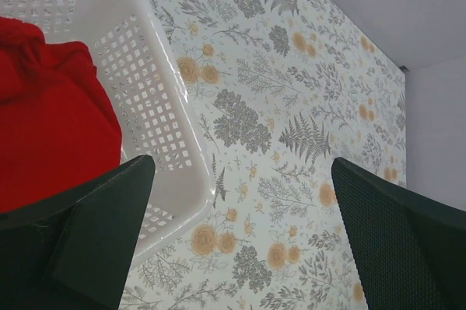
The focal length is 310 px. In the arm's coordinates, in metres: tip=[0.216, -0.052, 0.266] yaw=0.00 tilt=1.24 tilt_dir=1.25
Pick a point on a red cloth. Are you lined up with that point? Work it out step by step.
Red cloth: at (61, 131)
Where the gripper would land if it went straight down: (87, 183)
Gap right in the image: about -0.043 m
Gap up in the image: about 0.043 m
Image right, in the arm's axes = (cos(yaw), sin(yaw)) = (cos(0.00), sin(0.00)) = (1.000, 0.000)
Image up, in the arm's axes = (-sin(yaw), cos(yaw)) = (0.000, 1.000)
Move = gap right * image right + gap up * image up = -0.043 * (1.000, 0.000) + 0.043 * (0.000, 1.000) = (-0.043, 0.043) m
New position = tip + move = (0.216, -0.052) + (-0.043, 0.043) = (0.173, -0.009) m
Distance to move = sqrt((-0.043)^2 + 0.043^2) = 0.061 m
Lined up (within 0.02 m)? 0.061 >= 0.02, so no
